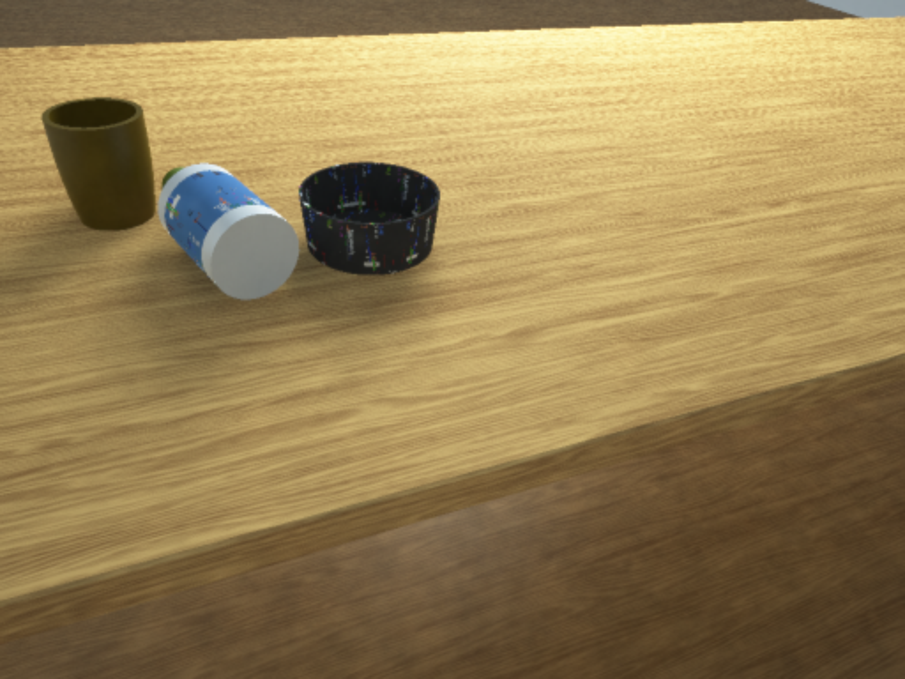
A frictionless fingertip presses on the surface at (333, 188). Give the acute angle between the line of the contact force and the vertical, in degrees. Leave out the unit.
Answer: 85
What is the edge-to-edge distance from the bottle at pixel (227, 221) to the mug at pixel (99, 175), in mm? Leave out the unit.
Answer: 15
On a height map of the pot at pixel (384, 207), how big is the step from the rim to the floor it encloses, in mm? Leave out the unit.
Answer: 42
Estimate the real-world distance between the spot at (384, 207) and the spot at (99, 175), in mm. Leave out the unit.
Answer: 224
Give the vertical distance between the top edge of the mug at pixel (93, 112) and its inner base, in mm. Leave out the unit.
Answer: 79
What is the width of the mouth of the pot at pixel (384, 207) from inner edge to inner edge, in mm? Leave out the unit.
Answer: 106
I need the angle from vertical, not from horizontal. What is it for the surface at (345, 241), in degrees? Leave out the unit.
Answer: 5
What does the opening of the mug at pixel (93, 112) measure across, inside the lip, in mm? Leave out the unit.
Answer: 61
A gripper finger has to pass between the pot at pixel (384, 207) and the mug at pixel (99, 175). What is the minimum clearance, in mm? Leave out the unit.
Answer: 125
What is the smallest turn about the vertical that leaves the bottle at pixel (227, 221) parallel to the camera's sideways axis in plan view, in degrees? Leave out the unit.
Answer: 51
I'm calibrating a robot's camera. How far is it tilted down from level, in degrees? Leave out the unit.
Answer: 37
